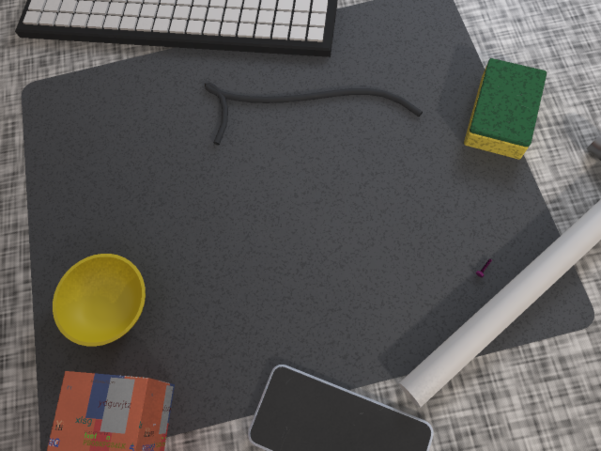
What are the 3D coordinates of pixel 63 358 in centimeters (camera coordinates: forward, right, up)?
(47.0, -21.2, -11.9)

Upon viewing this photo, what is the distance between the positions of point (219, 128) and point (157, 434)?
294 mm

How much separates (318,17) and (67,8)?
0.937 feet

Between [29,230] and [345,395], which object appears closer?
[345,395]

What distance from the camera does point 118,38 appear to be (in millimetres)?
583

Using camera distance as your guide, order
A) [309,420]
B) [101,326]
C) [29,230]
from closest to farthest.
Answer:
[309,420]
[101,326]
[29,230]

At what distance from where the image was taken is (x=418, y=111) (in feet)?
1.739

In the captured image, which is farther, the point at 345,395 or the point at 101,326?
the point at 101,326

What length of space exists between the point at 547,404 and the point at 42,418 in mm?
426

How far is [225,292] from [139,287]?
7.7 centimetres

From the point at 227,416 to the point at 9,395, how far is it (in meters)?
0.196

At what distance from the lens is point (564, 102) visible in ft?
1.743

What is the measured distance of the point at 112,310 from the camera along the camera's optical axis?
479 mm

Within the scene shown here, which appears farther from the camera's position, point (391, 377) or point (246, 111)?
point (246, 111)

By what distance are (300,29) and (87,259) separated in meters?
0.321

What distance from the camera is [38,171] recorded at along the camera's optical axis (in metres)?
0.541

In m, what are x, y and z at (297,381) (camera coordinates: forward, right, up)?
(0.443, -0.003, -0.132)

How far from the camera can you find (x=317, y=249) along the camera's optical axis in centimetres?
49.2

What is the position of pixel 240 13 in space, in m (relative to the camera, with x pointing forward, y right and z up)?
(0.580, -0.066, 0.234)

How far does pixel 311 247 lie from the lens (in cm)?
49.3

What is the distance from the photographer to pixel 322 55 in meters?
0.566

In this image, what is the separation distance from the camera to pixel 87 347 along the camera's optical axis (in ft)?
1.551

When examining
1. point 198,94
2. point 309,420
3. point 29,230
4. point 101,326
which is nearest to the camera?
point 309,420
